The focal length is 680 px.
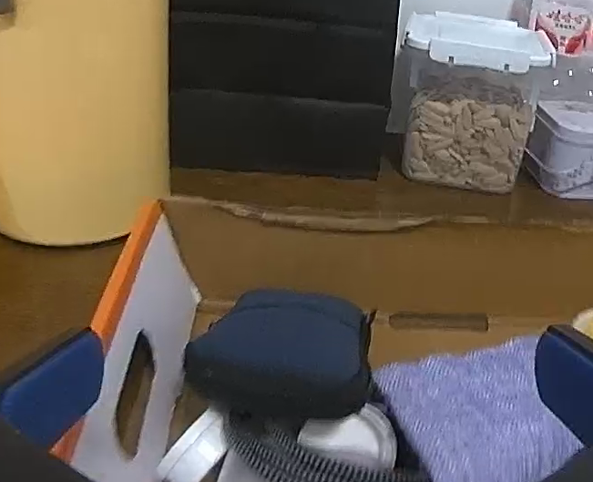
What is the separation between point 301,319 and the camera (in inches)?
11.44

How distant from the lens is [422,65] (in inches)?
19.99

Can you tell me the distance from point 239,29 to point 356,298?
24.6 centimetres

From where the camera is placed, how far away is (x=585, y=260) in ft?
1.21

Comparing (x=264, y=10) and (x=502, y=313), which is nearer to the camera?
(x=502, y=313)

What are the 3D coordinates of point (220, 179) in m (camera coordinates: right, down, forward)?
(-0.061, -0.049, 0.545)

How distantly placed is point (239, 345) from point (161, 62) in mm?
250

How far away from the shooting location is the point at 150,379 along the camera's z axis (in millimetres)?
294

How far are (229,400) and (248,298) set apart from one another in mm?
83

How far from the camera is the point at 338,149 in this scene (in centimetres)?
54.9

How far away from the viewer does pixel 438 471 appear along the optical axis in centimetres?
23.4

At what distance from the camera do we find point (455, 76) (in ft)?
1.66

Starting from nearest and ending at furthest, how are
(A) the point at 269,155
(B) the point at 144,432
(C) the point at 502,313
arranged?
(B) the point at 144,432
(C) the point at 502,313
(A) the point at 269,155

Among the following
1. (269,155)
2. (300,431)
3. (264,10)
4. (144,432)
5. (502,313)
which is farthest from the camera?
(269,155)

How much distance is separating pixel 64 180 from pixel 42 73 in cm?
7.1

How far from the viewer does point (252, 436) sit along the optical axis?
24.2 cm

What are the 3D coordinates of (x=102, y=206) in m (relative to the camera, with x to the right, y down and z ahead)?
(-0.127, -0.021, 0.432)

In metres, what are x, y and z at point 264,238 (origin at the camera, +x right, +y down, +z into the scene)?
(-0.017, -0.001, 0.365)

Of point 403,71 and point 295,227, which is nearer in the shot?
point 295,227

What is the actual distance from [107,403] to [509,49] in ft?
1.29

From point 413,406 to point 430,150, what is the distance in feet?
1.02

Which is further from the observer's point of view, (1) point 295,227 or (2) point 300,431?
(1) point 295,227

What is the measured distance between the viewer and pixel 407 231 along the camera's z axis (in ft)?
1.19
